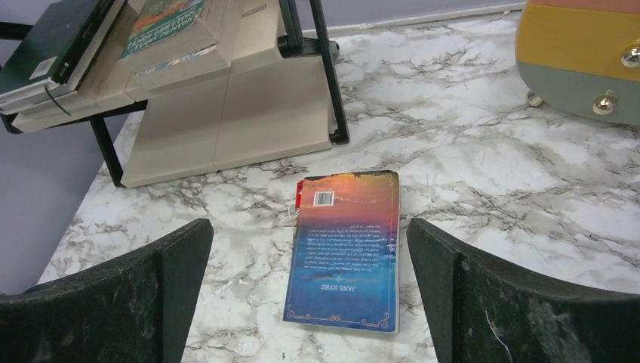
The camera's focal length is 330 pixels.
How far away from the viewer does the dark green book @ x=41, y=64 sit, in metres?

0.429m

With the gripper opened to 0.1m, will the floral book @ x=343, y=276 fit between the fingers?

no

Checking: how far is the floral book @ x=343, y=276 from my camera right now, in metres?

0.421m

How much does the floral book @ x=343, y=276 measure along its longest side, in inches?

8.1in

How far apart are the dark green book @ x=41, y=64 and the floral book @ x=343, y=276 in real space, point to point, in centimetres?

48.6cm

